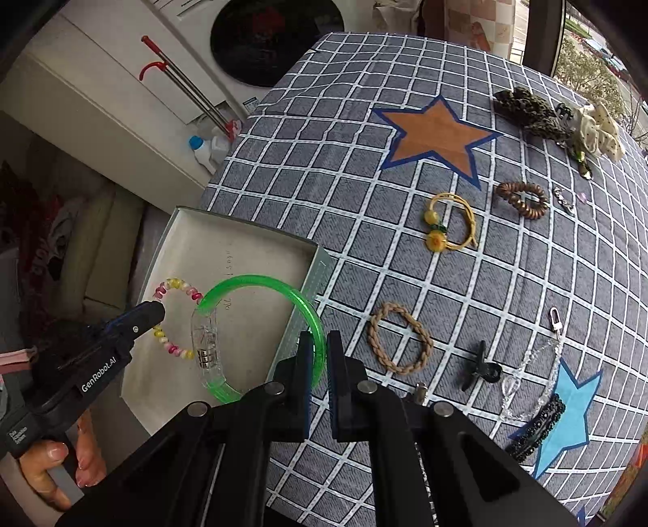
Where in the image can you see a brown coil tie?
(523, 201)

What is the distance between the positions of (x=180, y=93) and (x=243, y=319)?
106.0cm

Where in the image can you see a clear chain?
[527,381]

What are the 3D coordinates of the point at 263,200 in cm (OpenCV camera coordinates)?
(-6.3, -8.8, 27.7)

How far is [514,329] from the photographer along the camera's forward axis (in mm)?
164

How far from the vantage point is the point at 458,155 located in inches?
8.41

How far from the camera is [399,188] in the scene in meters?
0.226

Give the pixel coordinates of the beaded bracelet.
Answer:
[178, 284]

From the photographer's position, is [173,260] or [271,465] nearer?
[271,465]

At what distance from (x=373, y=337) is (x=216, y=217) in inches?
8.00

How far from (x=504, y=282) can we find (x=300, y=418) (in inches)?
8.14

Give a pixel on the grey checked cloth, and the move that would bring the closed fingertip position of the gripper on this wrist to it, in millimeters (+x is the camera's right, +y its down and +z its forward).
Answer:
[365,170], offset (49, -148, 113)

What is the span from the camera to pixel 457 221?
0.662 feet

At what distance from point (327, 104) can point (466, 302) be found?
29.6 centimetres

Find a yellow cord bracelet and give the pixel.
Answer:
[450, 221]

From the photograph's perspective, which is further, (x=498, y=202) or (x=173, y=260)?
(x=173, y=260)

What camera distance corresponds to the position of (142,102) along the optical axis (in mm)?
604

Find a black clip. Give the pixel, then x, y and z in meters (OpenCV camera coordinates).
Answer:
(482, 367), at (0.128, 0.070, 0.154)

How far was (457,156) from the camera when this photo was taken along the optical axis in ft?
0.701

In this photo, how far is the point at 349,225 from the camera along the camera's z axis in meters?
0.233

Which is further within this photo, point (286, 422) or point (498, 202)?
point (498, 202)

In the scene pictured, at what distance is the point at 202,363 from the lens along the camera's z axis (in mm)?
131

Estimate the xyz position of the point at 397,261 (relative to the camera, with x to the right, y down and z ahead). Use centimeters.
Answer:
(7.0, -1.4, 21.2)
